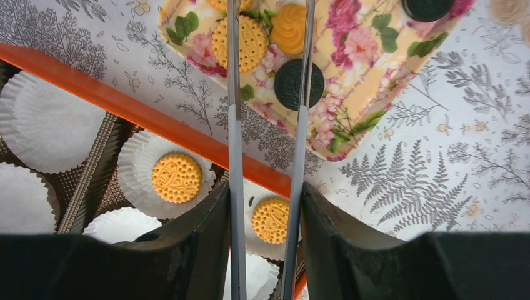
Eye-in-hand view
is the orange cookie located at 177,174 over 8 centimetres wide no
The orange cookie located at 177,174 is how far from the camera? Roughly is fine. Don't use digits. twenty-six centimetres
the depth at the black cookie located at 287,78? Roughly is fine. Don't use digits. twenty-four centimetres
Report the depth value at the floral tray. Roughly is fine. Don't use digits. twenty-five centimetres
